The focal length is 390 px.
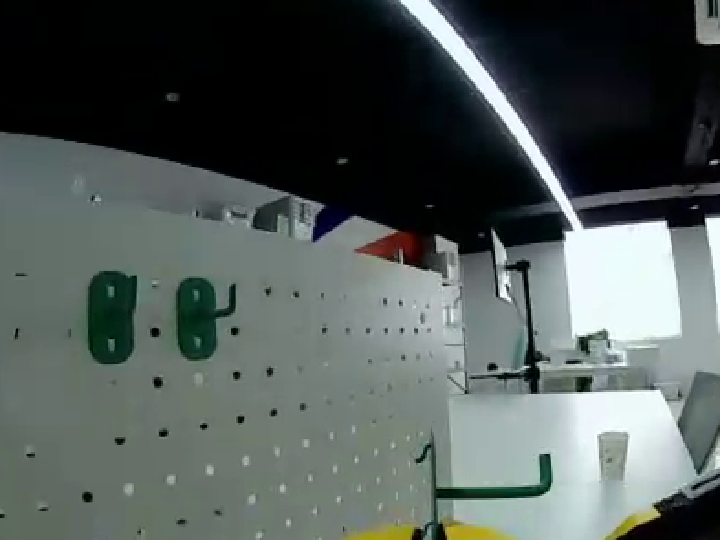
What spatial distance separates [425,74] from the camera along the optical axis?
261.7cm

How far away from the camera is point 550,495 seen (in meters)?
0.545

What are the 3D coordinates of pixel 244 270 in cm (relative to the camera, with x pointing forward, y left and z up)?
(23.4, 7.2, 0.2)

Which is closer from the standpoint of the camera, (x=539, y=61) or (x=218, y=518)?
(x=218, y=518)

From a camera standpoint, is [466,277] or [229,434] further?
[466,277]

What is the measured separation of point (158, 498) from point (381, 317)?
0.233 meters

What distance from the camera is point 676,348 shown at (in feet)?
12.425

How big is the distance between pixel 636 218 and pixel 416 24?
4471 millimetres

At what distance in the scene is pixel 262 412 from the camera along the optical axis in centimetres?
22.4

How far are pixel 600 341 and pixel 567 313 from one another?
1.543 m

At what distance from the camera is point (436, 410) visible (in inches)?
15.34

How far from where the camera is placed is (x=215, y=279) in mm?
217

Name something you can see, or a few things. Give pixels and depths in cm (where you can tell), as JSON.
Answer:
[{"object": "green hook", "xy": [486, 493]}, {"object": "laptop", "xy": [706, 414], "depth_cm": 58.3}, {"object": "white pegboard", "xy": [141, 447], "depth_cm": 16.0}, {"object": "paper cup", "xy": [614, 451], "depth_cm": 57.4}]

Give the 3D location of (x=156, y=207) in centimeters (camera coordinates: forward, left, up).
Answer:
(260.1, 152.0, 52.1)

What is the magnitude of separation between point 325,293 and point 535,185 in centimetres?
461.4

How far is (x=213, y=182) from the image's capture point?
3052 mm

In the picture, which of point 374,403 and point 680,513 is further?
point 374,403

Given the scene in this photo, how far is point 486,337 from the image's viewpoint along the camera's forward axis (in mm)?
4929
